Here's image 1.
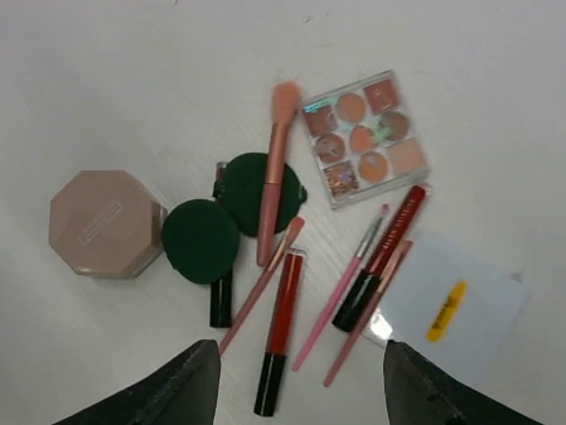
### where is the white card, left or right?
right

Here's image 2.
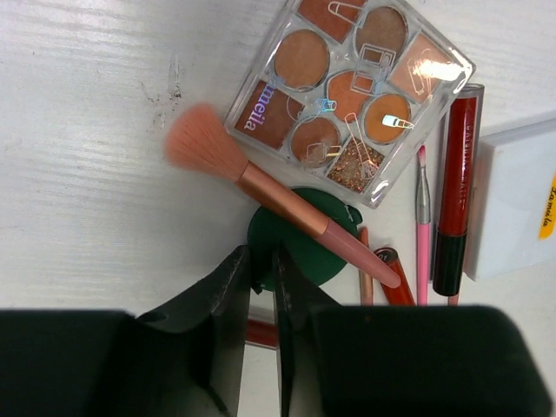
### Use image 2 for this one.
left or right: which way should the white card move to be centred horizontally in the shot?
left

